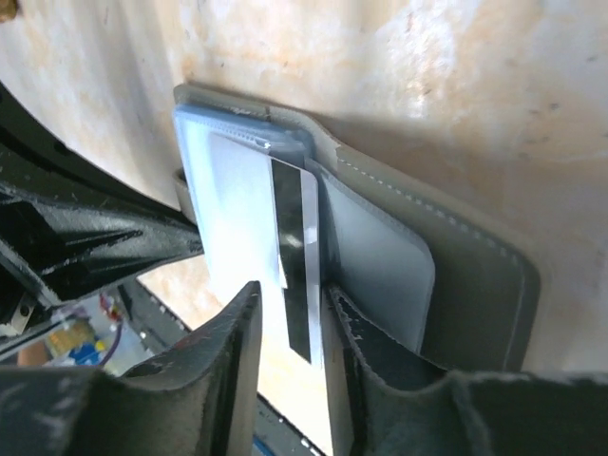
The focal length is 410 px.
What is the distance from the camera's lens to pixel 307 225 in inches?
5.11

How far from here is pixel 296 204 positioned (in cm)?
12.9

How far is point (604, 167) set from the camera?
76 mm

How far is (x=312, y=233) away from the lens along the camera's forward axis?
0.130 meters

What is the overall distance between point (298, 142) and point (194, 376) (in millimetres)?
79

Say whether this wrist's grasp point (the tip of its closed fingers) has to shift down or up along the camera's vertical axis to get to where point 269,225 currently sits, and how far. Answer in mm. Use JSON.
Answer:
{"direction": "up", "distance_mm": 22}

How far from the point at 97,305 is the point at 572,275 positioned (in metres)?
0.726

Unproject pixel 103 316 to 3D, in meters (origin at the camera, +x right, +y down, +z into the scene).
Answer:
(-0.344, 0.152, 0.698)

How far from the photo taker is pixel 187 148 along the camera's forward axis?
0.163 metres

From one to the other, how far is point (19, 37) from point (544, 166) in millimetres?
406

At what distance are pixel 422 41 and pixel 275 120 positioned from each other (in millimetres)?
58

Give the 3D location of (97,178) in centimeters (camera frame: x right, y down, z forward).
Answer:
(-9.7, -2.3, 19.1)

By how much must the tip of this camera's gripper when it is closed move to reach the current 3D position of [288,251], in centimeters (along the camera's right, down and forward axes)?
(-0.1, -1.3, -0.7)

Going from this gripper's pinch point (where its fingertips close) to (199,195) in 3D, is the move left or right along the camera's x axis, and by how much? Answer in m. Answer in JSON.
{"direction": "left", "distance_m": 0.039}

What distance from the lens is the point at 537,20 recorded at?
0.074 m

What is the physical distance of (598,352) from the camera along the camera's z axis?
0.092m

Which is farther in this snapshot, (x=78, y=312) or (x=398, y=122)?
(x=78, y=312)

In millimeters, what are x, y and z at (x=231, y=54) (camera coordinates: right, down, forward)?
(-25, -60, 143)

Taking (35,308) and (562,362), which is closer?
(562,362)

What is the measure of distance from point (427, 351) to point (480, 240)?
0.043 meters

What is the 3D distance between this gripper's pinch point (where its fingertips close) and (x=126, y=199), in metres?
0.097

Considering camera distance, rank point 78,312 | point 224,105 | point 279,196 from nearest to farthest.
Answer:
point 279,196
point 224,105
point 78,312

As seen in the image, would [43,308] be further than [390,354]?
Yes

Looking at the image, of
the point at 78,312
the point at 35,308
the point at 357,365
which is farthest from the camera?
the point at 78,312

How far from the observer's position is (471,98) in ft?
0.291

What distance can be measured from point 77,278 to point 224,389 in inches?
6.34

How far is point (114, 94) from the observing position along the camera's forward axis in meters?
0.237
